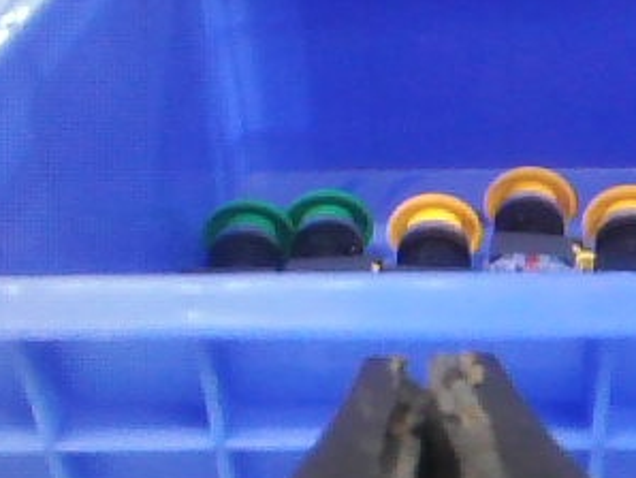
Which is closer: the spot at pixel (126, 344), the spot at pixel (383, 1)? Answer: the spot at pixel (126, 344)
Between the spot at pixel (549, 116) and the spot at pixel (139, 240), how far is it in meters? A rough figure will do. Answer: 0.21 m
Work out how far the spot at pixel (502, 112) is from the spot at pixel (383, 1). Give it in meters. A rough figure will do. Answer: 0.08 m
